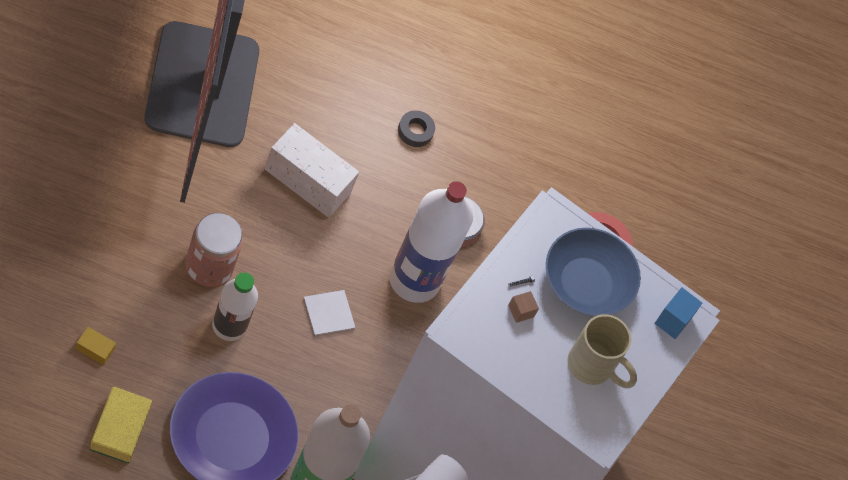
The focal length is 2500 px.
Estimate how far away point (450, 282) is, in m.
4.161
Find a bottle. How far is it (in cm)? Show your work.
Position in the image: (333, 446)
Edge pixels: (308, 436), (360, 459)
Span in pixels = sqrt((360 - 308)^2 + (459 - 436)^2) = 57 px
Actual span ≈ 8.5 cm
Depth = focal length * actual span / span in pixels = 2500 * 8.5 / 57 = 372.8 cm
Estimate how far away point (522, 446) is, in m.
3.549
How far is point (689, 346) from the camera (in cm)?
357.1
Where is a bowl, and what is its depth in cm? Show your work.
Position in the image: (593, 271)
Edge pixels: (558, 237), (626, 305)
Span in pixels = sqrt((626 - 558)^2 + (305 - 237)^2) = 96 px
Actual span ≈ 13.7 cm
Depth = focal length * actual span / span in pixels = 2500 * 13.7 / 96 = 356.8 cm
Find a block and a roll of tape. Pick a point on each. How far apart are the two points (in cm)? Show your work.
Block: pixel (678, 313), depth ≈ 353.4 cm
Roll of tape: pixel (419, 120), depth ≈ 428.0 cm
Gap in the image plane ≈ 48.0 cm
Depth gap = 428.0 - 353.4 = 74.6 cm
Straight-line distance = sqrt(gap in the image plane^2 + depth gap^2) = sqrt(48.0^2 + 74.6^2) = 88.7 cm
